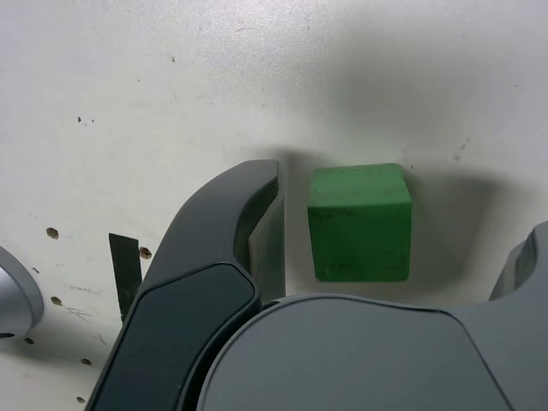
- Depth reading at the green cube at [360, 223]? Answer in a sentence.
- From where the picture was taken, the green cube at [360, 223] is about 123 mm away.
- I need to know which of point [385, 101] and point [185, 168] is farther from the camera. Answer in a sentence.
- As for point [385, 101] and point [185, 168], the farther away is point [185, 168].
- For point [33, 151] and point [345, 306], whose distance to the camera is larger? Answer in a sentence.
- Measured from the camera, the farther of point [33, 151] and point [345, 306] is point [33, 151].
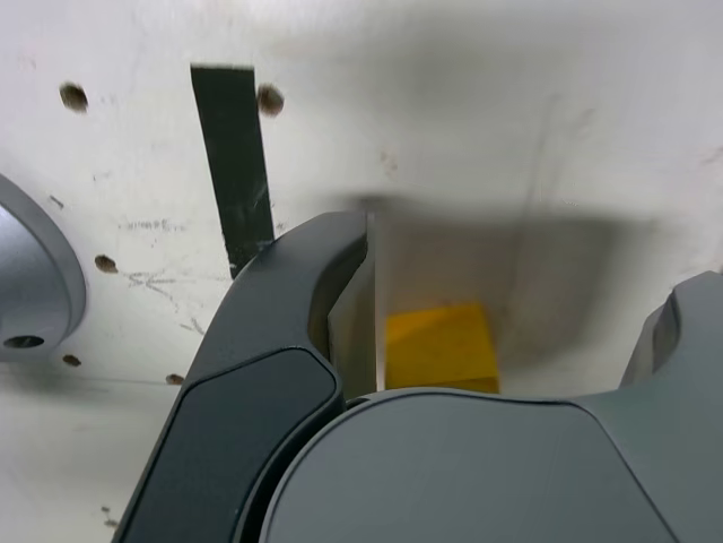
- Depth reading at point [571, 276]? Answer in a sentence.
- From where the picture was taken, point [571, 276] is about 166 mm away.
- I need to know which of point [508, 289] and point [545, 49] is farther from the camera. Answer in a sentence.
- As for point [508, 289] and point [545, 49], the farther away is point [508, 289].
- For point [33, 105] and point [450, 411], whose distance to the camera is larger? Answer in a sentence.
- Measured from the camera, the farther of point [33, 105] and point [450, 411] is point [33, 105].
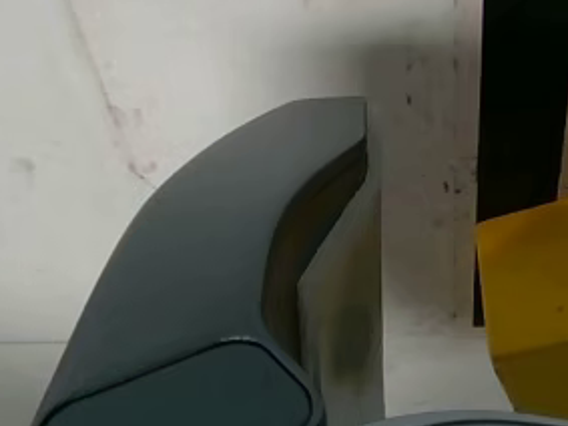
- Depth reading at point [388, 67]? Answer in a sentence.
- From where the picture was taken, point [388, 67] is about 156 mm away.
- I need to know which of point [253, 282] and point [422, 189] is farther from the camera. Answer in a sentence.
- As for point [253, 282] and point [422, 189], the farther away is point [422, 189].
- For point [87, 197] and point [21, 330], whose distance to the camera is larger? Answer in a sentence.
- Measured from the camera, the farther of point [87, 197] and point [21, 330] is point [21, 330].
